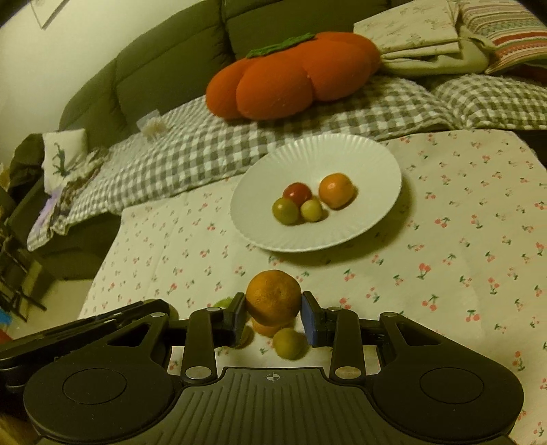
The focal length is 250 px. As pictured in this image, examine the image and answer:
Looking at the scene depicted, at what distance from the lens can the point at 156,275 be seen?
348 mm

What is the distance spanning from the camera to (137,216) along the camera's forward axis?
1.587ft

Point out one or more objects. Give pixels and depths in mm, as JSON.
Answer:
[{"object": "small yellow fruit", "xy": [312, 210], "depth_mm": 285}, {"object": "orange", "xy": [336, 190], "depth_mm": 279}, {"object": "yellow-green fruit", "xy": [289, 343], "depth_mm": 200}, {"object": "red fruit", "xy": [297, 191], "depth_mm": 303}, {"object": "green fruit", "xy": [285, 211], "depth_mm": 286}]

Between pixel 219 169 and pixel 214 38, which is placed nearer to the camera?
pixel 219 169

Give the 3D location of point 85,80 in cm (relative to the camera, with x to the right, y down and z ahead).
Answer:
(-106.1, -87.8, 93.3)

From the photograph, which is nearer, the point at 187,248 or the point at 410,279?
the point at 410,279

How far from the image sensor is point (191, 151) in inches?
17.92

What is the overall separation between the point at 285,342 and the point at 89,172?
3.260 ft

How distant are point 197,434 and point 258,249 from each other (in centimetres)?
26.4

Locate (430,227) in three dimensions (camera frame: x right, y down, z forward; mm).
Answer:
(168, -10, 238)

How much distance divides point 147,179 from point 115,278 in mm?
218

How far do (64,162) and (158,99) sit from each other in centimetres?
63.0

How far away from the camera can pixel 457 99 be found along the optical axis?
0.334m

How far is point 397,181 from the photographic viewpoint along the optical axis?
0.809 ft

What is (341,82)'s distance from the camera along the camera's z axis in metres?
0.334

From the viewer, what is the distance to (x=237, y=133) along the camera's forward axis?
1.414ft

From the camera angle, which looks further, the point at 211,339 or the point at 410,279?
the point at 410,279

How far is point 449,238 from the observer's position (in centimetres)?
22.1
